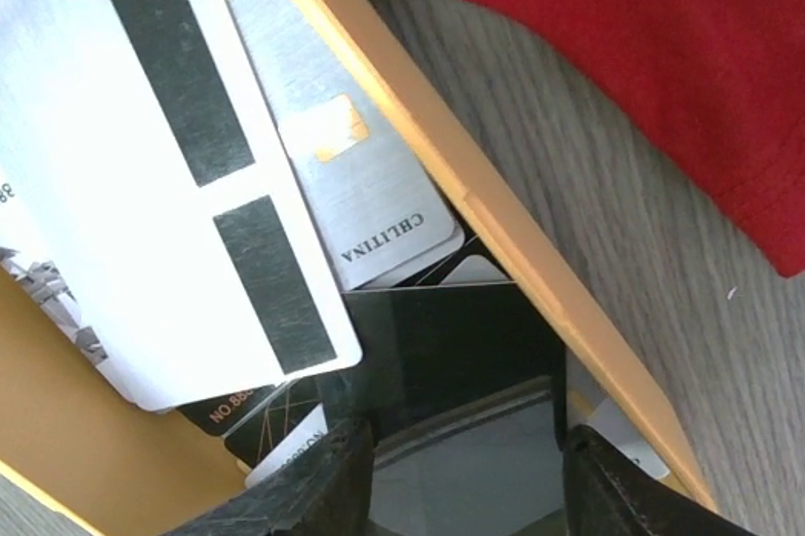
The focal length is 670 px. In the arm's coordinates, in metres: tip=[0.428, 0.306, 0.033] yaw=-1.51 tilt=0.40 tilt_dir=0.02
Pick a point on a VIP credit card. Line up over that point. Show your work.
VIP credit card: pixel (96, 65)
Going straight down, the gripper lands at: (465, 434)
Gap right in the picture ~ -0.062 m
Gap up in the picture ~ 0.077 m
Picture right, in the arm's axes = (cos(yaw), sin(yaw)) = (cos(-1.51), sin(-1.51)) = (0.061, -0.998)
Picture up, in the arm's axes = (-sin(yaw), cos(yaw)) = (0.998, 0.061)
Move = gap right * picture right + gap up * picture up = -0.062 * (0.061, -0.998) + 0.077 * (0.998, 0.061) = (0.073, 0.067) m
Goal = tip + move = (0.428, 0.306) + (0.073, 0.067) = (0.501, 0.373) m
Distance to move = sqrt(0.073**2 + 0.067**2) = 0.099 m
Lined up before moving (within 0.02 m)? 0.099 >= 0.02, so no
